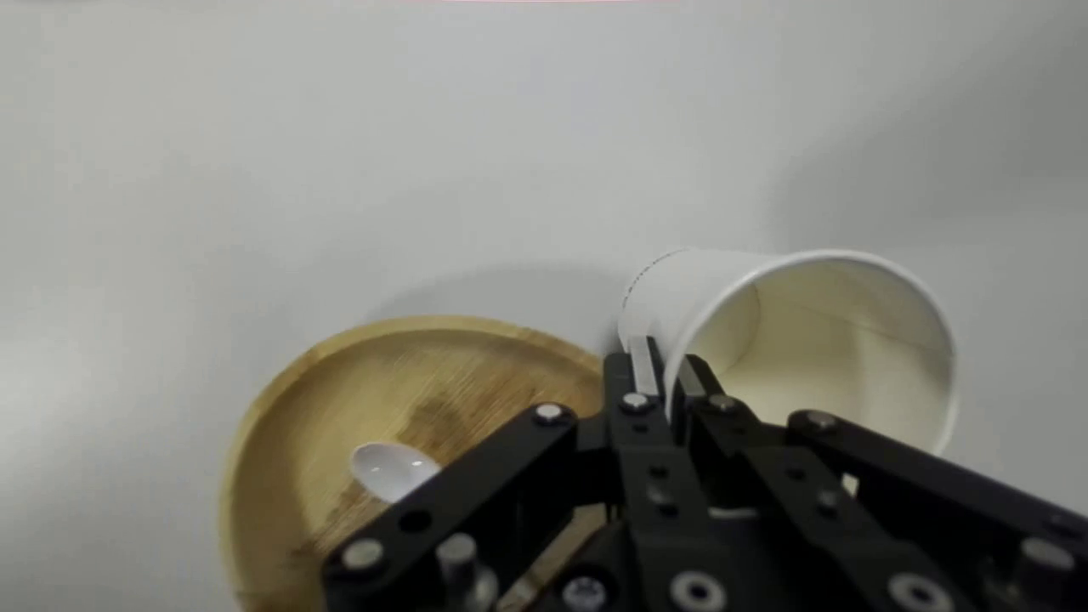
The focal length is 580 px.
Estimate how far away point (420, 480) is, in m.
0.294
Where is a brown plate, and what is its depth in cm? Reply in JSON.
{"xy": [340, 361], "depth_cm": 27.9}
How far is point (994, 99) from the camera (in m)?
0.251
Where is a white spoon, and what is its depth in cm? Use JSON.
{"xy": [386, 469], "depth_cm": 28.9}
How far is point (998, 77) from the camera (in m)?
0.248
